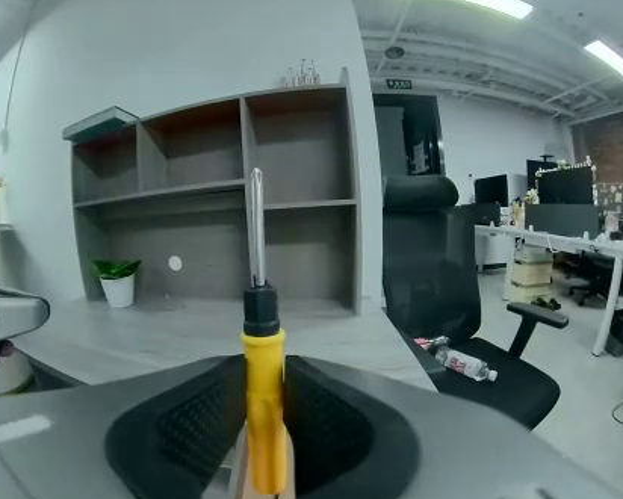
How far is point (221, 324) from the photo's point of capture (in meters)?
0.51

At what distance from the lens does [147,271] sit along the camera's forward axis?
666 mm

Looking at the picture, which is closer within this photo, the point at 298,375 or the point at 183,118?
the point at 298,375

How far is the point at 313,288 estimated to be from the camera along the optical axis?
674mm

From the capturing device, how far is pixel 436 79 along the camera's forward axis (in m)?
2.57

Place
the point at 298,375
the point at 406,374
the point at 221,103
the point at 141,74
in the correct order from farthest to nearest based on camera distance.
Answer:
1. the point at 141,74
2. the point at 221,103
3. the point at 406,374
4. the point at 298,375

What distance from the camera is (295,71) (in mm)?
522

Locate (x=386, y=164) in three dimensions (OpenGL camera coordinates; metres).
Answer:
(1.202, 1.330, -3.501)

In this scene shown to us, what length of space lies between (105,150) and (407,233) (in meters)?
1.20

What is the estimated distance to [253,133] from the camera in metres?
0.56

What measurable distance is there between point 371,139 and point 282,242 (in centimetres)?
38.5

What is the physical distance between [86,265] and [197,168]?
1.708 ft

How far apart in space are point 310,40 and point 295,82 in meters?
0.21

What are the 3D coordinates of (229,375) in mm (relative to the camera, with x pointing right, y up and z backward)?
(-35, -57, -91)

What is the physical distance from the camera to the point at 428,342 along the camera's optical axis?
2.775ft

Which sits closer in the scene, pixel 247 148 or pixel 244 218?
pixel 247 148

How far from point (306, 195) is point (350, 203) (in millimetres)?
160

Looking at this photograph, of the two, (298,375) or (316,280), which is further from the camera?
(316,280)

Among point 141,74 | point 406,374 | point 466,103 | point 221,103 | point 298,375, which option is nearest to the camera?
point 298,375

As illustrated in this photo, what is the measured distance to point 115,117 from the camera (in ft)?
1.39

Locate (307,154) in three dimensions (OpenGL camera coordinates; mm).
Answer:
(-6, 263, -616)

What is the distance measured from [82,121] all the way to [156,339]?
0.66m

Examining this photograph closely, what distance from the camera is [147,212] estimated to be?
2.057ft
